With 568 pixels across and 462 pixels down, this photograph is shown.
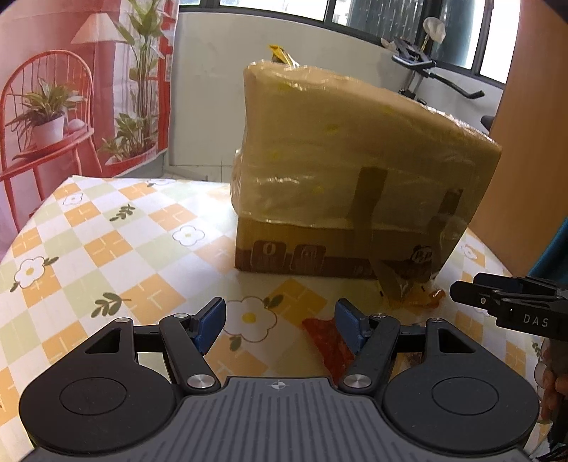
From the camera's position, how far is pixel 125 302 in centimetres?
23.7

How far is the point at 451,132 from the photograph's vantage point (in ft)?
0.646

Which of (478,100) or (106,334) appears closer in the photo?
(106,334)

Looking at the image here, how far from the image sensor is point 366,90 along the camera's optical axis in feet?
0.578

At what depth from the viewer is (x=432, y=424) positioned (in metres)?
0.039

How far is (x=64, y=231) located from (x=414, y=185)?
0.455 metres

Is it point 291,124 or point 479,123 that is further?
point 479,123

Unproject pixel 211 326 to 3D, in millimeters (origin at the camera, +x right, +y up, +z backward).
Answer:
(-31, -39, -110)

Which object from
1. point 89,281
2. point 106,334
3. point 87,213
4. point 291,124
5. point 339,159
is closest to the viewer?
point 106,334

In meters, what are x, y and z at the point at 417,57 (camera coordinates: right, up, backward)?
(0.762, 1.000, -1.060)

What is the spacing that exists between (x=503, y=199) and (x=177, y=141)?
64.13 inches

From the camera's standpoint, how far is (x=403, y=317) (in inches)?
11.37

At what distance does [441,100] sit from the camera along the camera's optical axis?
3.842 feet

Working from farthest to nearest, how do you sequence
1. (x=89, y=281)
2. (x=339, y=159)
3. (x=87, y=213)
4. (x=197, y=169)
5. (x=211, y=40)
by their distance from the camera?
(x=197, y=169) > (x=211, y=40) > (x=87, y=213) > (x=89, y=281) > (x=339, y=159)

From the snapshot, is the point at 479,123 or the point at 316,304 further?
the point at 479,123

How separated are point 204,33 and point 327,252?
58.70 inches

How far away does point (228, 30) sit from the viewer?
3.647ft

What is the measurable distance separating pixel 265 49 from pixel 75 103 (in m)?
1.061

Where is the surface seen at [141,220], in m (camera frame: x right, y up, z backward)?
(-0.199, 0.025, -0.341)

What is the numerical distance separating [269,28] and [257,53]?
17.7cm

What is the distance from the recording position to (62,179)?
0.695 meters

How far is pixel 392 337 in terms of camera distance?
0.265ft

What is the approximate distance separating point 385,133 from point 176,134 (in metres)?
1.539
